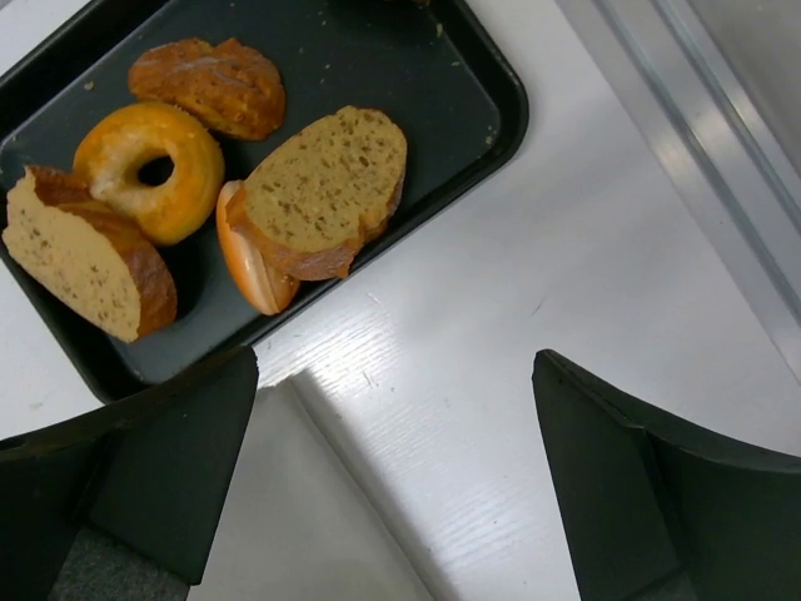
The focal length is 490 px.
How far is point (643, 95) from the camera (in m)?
0.31
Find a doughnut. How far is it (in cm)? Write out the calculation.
Position in the image: (145, 132)
Edge pixels: (99, 123), (212, 210)
Size in pixels = sqrt((212 - 99)^2 + (210 - 123)^2) = 143 px
Physical size ≈ 8.6 cm
Distance from the camera = focal length * physical size / size in pixels = 490 * 8.6 / 143 = 29.5 cm
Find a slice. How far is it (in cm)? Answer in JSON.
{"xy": [88, 253], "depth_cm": 29.1}
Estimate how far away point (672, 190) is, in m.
0.31
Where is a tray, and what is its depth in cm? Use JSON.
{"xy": [427, 65], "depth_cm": 31.9}
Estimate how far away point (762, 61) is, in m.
0.30
